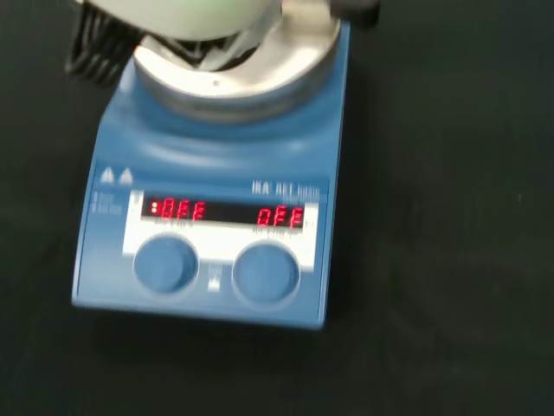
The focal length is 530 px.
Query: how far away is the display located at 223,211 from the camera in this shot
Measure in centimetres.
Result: 33.5
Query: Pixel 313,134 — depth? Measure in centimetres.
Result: 34.8
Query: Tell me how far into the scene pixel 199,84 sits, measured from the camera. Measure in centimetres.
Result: 33.8
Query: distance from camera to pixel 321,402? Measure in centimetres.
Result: 32.4
